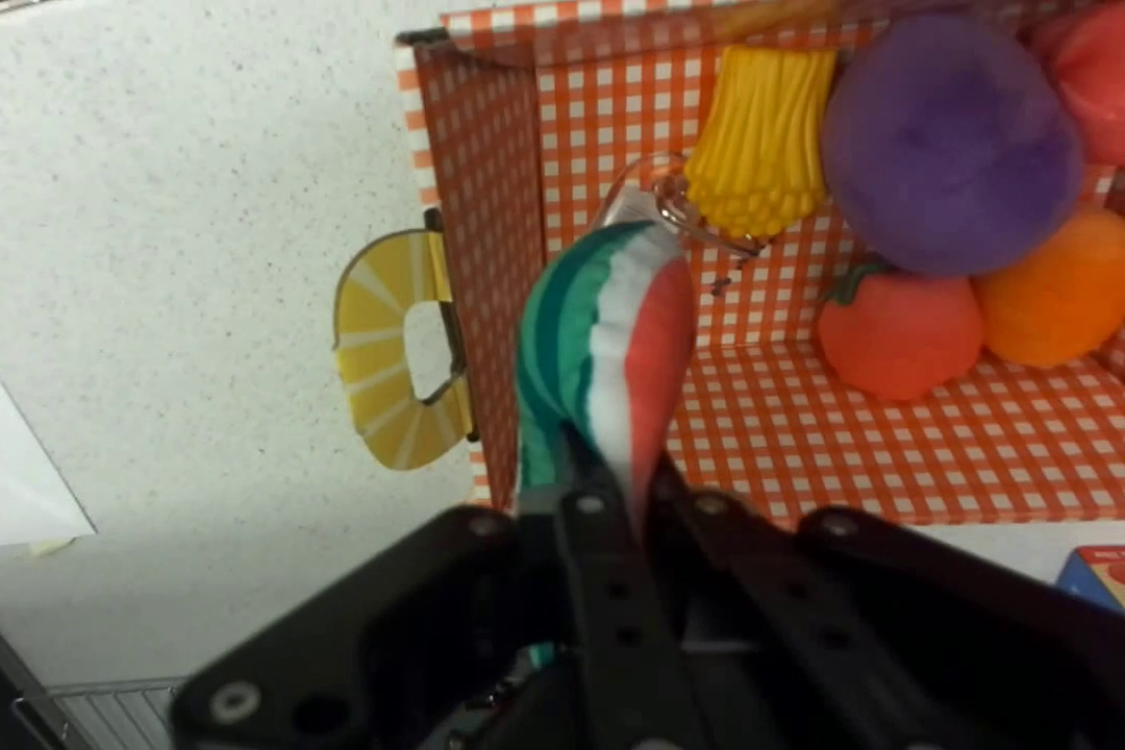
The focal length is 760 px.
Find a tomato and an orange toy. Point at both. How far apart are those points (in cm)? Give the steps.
Tomato: at (902, 336), depth ≈ 28.5 cm
Orange toy: at (1058, 290), depth ≈ 26.4 cm
Offset across the image ≈ 4.4 cm
Depth offset = 28.5 - 26.4 = 2.1 cm
Distance = √(offset across the image² + depth offset²) = √(4.4² + 2.1²) = 4.9 cm
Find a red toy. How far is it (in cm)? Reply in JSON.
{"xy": [1095, 79], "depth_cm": 23.6}
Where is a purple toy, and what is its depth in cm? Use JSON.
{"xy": [952, 147], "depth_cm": 22.4}
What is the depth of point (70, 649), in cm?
51.4
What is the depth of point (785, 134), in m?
0.266
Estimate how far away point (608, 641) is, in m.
0.088
